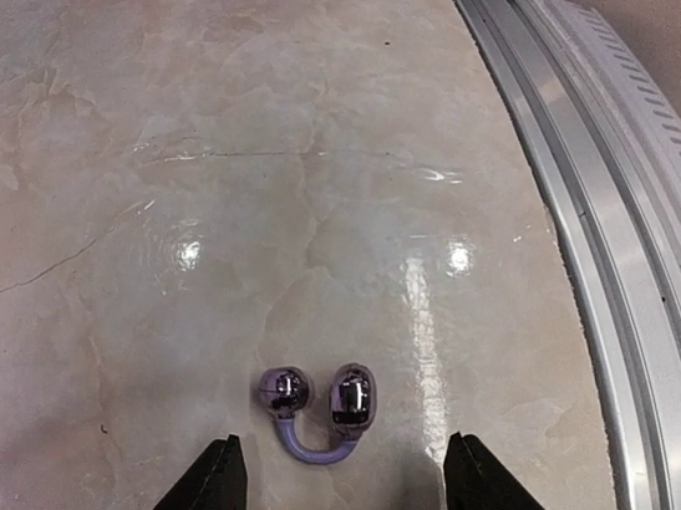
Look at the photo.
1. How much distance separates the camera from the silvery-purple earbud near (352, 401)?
100 millimeters
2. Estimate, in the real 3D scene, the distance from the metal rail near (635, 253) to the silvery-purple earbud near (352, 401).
129 millimeters
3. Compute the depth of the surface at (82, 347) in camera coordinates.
109 millimeters
